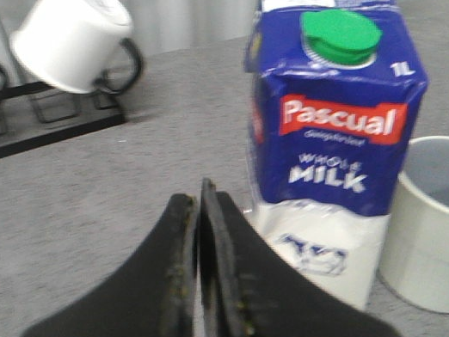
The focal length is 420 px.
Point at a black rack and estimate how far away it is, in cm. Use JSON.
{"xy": [26, 121], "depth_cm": 50.2}
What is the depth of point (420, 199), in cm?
24.0
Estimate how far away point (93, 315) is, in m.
0.062
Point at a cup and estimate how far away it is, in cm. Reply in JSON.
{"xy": [431, 225], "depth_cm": 24.3}
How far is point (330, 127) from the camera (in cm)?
19.3
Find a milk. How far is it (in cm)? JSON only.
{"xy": [334, 153], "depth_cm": 19.9}
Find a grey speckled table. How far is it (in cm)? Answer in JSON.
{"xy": [77, 196], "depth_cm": 40.0}
